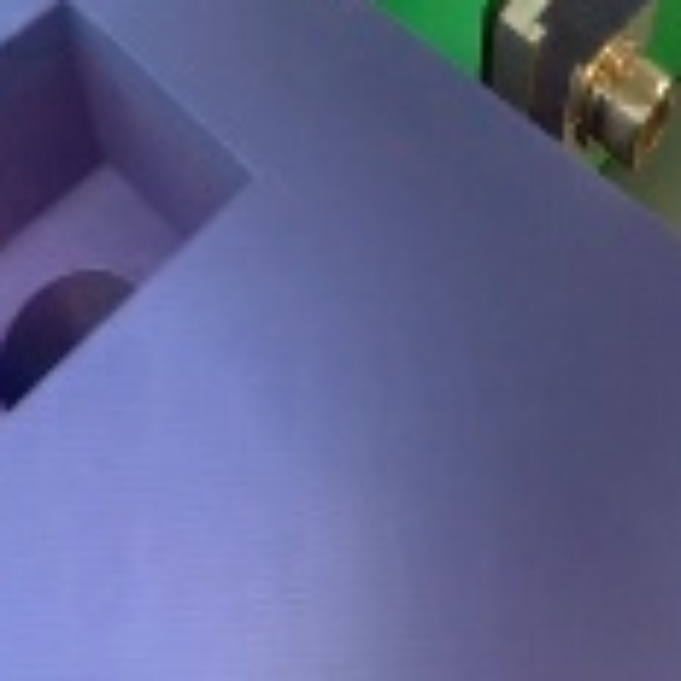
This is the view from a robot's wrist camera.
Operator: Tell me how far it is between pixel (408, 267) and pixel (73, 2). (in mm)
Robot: 50 mm
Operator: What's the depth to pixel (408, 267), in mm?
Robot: 86 mm
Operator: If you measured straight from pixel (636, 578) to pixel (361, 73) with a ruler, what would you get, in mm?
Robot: 50 mm
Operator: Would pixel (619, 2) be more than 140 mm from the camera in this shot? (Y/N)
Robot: N
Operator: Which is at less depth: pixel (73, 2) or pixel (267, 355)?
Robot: pixel (267, 355)
